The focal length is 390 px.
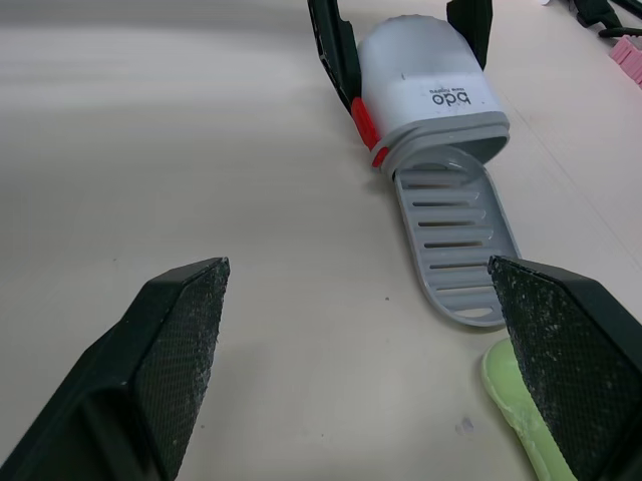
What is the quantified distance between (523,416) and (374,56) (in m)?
0.173

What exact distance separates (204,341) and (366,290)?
99mm

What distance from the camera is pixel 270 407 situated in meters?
0.128

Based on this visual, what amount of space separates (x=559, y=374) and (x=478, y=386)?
0.083 m

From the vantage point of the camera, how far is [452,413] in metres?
0.140

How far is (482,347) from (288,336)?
7.9 centimetres

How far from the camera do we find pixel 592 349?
0.064 m

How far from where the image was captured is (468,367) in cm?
15.3

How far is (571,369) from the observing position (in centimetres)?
6.9

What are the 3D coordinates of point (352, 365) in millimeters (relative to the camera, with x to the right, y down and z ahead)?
(11, 47, 148)

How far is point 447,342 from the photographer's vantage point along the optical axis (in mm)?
159

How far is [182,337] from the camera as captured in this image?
0.234ft

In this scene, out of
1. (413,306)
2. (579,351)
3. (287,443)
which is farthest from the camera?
(413,306)

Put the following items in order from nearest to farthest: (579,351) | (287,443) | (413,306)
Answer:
(579,351)
(287,443)
(413,306)

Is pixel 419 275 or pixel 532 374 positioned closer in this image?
pixel 532 374

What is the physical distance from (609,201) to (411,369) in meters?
0.177

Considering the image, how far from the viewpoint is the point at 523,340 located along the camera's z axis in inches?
3.41

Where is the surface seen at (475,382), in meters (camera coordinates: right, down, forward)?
(0.059, 0.054, 0.149)

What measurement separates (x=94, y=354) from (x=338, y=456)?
0.092 m

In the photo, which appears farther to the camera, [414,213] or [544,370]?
[414,213]

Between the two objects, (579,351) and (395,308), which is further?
(395,308)

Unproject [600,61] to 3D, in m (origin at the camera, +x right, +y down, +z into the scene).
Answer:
(0.277, -0.180, 0.388)

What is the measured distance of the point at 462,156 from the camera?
0.691 feet
